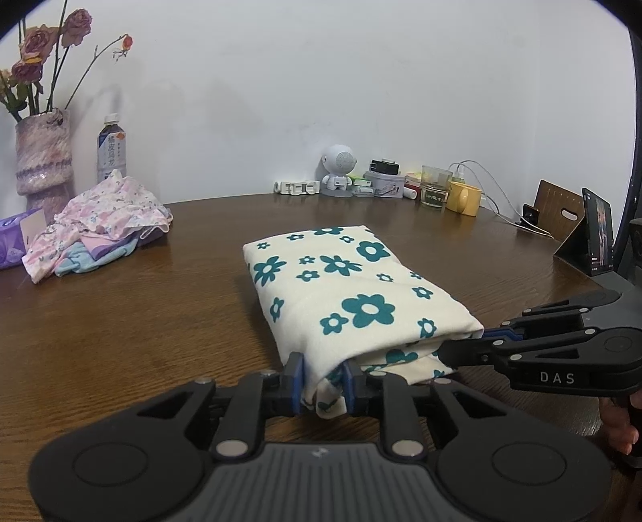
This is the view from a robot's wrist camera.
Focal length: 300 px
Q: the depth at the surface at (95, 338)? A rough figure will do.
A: Around 19 centimeters.
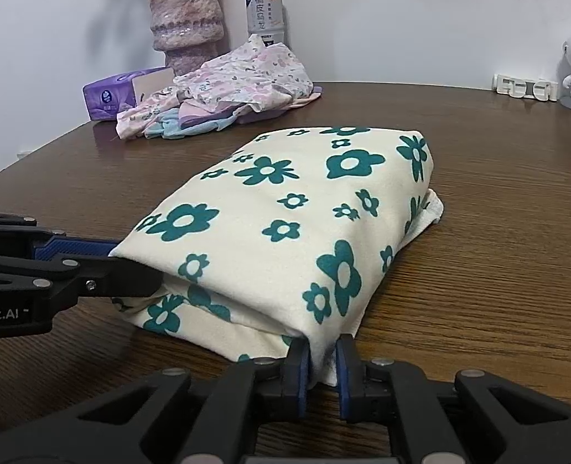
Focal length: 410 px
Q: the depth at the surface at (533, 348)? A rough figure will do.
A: Around 16 centimeters.
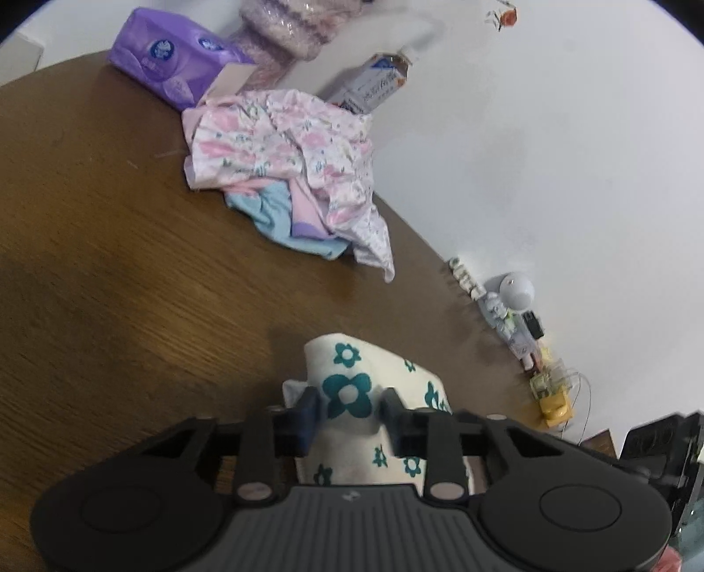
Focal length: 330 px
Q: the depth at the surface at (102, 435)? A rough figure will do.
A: Around 10 centimeters.
